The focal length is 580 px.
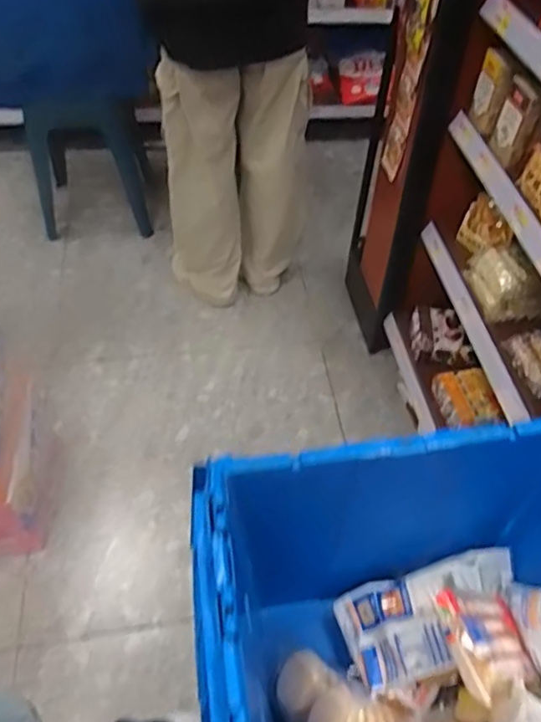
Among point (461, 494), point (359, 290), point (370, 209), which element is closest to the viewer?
point (461, 494)

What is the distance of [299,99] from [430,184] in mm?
424

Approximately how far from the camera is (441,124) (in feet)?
4.605

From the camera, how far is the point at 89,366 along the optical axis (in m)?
1.870

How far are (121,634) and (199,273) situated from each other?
3.966 ft

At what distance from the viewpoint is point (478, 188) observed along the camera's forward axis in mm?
1445

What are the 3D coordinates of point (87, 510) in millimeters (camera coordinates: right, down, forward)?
(-463, 382, 1491)

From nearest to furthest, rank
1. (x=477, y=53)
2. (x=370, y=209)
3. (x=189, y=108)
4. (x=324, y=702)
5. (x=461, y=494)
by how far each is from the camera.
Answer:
(x=324, y=702) → (x=461, y=494) → (x=477, y=53) → (x=189, y=108) → (x=370, y=209)

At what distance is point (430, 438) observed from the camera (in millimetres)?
597

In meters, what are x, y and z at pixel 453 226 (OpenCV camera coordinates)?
(0.489, -0.357, 1.540)

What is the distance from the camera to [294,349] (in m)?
1.938

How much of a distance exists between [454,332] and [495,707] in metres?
1.153

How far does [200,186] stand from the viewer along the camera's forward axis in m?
1.827

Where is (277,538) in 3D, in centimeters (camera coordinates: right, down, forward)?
(0.8, 21.7, 69.6)

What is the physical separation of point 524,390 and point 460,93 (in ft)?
2.285

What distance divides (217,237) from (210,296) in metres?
0.222

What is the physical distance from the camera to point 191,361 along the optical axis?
193.8cm

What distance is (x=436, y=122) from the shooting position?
4.602 ft

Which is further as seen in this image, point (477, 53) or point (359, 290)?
point (359, 290)

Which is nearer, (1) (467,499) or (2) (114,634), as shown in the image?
(1) (467,499)

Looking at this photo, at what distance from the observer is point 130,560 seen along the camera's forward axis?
142.3 centimetres

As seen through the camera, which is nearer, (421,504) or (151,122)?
(421,504)

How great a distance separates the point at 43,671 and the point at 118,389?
812 millimetres
